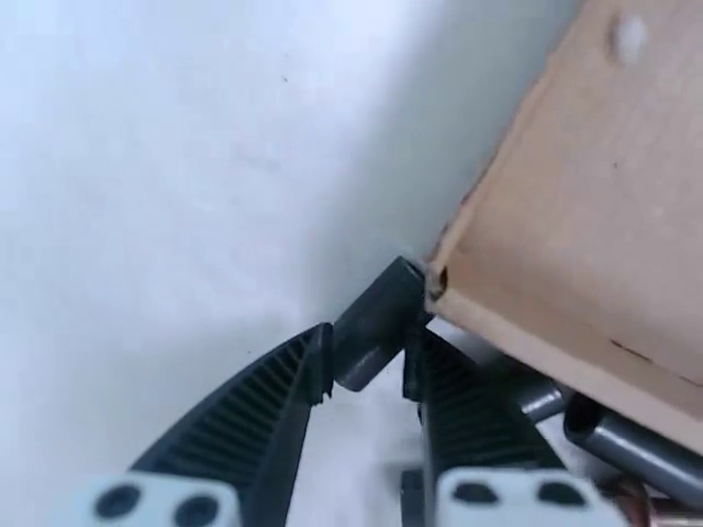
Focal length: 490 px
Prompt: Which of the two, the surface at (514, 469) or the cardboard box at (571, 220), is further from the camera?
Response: The cardboard box at (571, 220), I'd say.

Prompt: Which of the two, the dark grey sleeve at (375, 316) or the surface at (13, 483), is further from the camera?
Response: The surface at (13, 483), I'd say.

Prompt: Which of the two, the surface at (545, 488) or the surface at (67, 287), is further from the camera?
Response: The surface at (67, 287), I'd say.

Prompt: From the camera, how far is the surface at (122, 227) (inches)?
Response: I'd say 5.4 inches.

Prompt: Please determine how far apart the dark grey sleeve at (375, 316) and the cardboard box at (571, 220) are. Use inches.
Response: I'd say 2.2 inches.

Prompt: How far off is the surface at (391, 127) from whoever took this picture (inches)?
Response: Roughly 5.0 inches.

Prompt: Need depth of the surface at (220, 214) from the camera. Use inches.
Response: Somewhere near 5.3 inches.

